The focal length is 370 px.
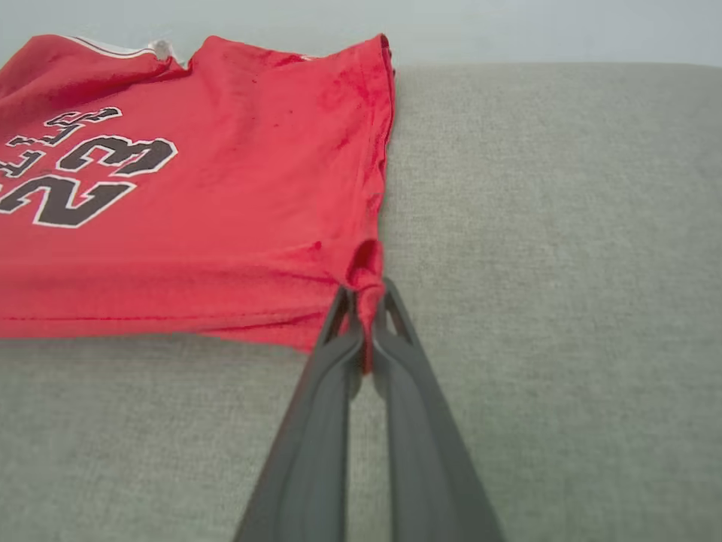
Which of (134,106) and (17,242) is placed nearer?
(17,242)

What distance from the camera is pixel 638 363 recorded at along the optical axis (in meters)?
0.141

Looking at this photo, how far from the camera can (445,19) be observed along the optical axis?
411mm

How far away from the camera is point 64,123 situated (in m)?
0.273

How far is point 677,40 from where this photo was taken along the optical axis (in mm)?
398

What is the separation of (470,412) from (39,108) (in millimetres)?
380

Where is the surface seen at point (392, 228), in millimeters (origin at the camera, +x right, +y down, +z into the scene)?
(16, -22, 184)

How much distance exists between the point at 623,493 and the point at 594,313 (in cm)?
6.7

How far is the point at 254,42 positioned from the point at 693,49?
0.525m

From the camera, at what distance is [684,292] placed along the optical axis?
15.6 centimetres

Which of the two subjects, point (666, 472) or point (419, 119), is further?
point (419, 119)

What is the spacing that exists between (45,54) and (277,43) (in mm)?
246

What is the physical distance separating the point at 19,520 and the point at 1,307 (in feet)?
0.301

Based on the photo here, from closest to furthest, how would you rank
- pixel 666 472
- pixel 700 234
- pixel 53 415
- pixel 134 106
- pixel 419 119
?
pixel 666 472
pixel 53 415
pixel 700 234
pixel 419 119
pixel 134 106

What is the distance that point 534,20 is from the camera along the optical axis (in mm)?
402

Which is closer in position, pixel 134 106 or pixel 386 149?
pixel 386 149

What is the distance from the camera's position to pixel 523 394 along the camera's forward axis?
0.137 metres

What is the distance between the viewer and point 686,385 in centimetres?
13.6

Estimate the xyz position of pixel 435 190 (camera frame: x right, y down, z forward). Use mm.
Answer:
(40, -44, 198)

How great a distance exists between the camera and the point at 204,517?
0.122 meters

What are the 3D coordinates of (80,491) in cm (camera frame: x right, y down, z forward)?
(-10.1, 8.0, 12.8)

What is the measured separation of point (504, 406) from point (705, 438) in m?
0.073

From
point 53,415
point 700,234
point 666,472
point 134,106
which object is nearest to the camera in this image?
point 666,472
